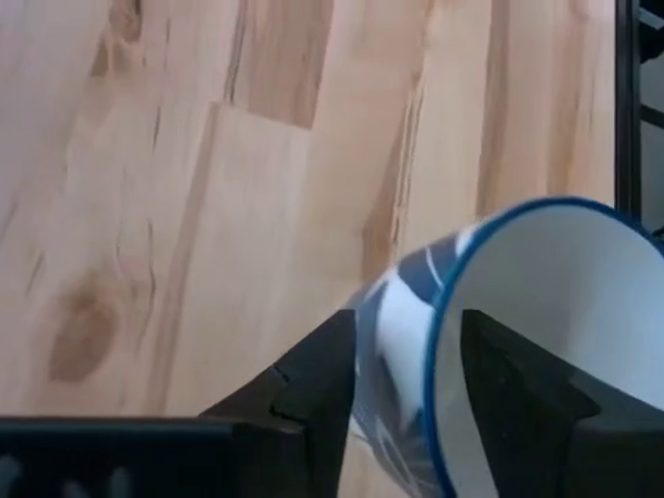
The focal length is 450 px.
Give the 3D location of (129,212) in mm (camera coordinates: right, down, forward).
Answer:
(-76, -14, 176)

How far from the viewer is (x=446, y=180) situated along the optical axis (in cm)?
21.8

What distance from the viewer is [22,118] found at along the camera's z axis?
6.73 inches

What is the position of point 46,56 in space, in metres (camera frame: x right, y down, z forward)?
(-0.106, -0.072, 0.176)

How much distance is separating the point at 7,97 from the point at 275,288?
118 millimetres

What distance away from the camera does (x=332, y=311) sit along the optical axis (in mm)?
191

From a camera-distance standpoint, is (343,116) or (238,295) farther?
(343,116)

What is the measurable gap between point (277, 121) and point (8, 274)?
0.372ft

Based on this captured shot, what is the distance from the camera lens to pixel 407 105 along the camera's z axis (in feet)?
0.718

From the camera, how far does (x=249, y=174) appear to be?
7.52 inches

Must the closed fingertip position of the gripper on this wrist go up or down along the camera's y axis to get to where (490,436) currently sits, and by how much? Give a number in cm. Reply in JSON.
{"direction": "down", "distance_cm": 1.7}

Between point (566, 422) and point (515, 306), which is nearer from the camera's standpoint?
point (566, 422)

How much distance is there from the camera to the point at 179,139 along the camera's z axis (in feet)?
0.608

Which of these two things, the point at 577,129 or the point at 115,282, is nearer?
the point at 115,282

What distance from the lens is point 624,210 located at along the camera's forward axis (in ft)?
0.820

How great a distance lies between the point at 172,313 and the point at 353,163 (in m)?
0.099

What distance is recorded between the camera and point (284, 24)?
20.7 cm

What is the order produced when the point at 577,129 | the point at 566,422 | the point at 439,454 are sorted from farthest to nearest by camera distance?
the point at 577,129, the point at 439,454, the point at 566,422

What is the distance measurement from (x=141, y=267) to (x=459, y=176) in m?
0.149

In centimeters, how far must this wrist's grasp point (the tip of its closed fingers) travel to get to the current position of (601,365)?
5.6

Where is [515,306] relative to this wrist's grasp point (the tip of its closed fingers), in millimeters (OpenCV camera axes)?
(29, -4, 9)

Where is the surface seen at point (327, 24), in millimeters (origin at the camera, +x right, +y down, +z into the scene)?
(-2, -107, 213)

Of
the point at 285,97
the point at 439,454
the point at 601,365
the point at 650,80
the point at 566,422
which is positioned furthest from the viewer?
the point at 650,80

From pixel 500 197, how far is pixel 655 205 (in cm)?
163.6

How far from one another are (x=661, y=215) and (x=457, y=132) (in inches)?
65.55

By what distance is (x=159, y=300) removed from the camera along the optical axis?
174mm

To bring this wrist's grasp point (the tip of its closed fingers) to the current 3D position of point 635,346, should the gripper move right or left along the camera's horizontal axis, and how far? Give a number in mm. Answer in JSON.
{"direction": "right", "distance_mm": 61}
